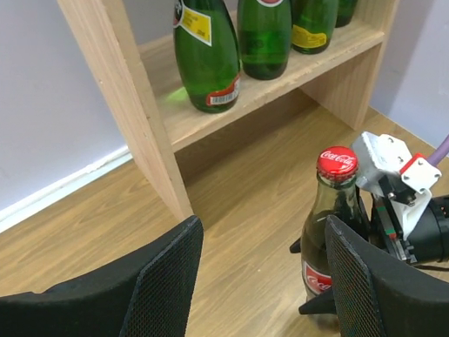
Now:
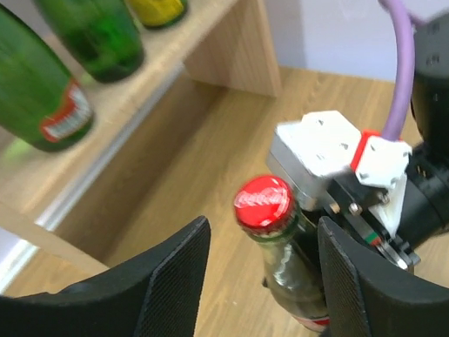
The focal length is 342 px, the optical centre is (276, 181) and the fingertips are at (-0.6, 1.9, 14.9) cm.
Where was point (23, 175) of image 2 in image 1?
[177, 117]
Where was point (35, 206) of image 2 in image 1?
[179, 143]
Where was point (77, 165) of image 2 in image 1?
[212, 126]
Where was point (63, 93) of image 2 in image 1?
[232, 79]
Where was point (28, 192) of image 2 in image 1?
[178, 131]
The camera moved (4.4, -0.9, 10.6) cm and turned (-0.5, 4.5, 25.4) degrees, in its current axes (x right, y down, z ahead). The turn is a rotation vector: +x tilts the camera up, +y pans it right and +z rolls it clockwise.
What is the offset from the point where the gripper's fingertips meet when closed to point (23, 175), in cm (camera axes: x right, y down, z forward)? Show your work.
Match in image 1: (177, 117)
Lens distortion: small
Corrected for the turn = (177, 117) rotated by (0.5, -4.5, -25.4) degrees = (129, 168)
Parallax in x = 129 − 23 = 106 px
Pixels from centre = 129 − 276 = -147 px
Depth = (focal length × move right − pixels from centre × move ahead) / parallax = (342 × 4.4 − (-147) × 10.6) / 106 = (1504.8 − (-1558.2)) / 106 = 3063 / 106 = 28.9 cm
Right of the camera ≈ -21.7 cm
Down from the camera ≈ -0.5 cm
Offset = (right, down, depth) − fingertips = (-21.7, -0.5, 28.9) − (-0.6, 1.9, 14.9) = (-21.1, -2.4, 14.0) cm
Between the fingers? no
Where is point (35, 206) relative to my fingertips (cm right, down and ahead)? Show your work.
Match in image 1: (179, 143)
Lens distortion: small
Corrected for the turn = (179, 143) rotated by (0.5, -4.5, -25.4) degrees = (142, 192)
Parallax in x = 142 − 35 = 107 px
Pixels from centre = 142 − 276 = -134 px
Depth = (focal length × move right − pixels from centre × move ahead) / parallax = (342 × 4.4 − (-134) × 10.6) / 107 = (1504.8 − (-1420.4)) / 107 = 2925.2 / 107 = 27.3 cm
Right of the camera ≈ -19.5 cm
Down from the camera ≈ 2.0 cm
Offset = (right, down, depth) − fingertips = (-19.5, 2.0, 27.3) − (-0.6, 1.9, 14.9) = (-18.9, 0.1, 12.4) cm
Between the fingers? no
